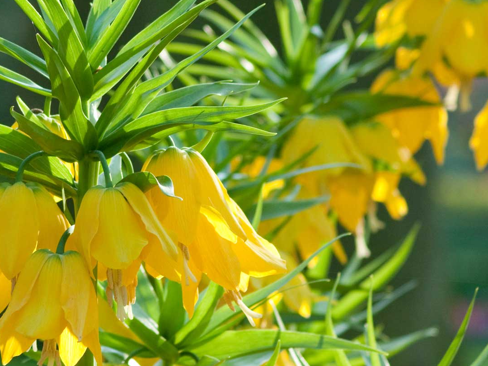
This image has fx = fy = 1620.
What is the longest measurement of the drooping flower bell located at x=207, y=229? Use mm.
Best guess, 61 mm.

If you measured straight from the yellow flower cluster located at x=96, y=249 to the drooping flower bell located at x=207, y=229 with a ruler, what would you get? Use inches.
It's about 1.6 in.

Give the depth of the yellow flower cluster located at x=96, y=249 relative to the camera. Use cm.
About 50.2 cm from the camera.

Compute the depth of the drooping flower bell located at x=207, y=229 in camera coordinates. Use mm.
The drooping flower bell located at x=207, y=229 sits about 521 mm away.

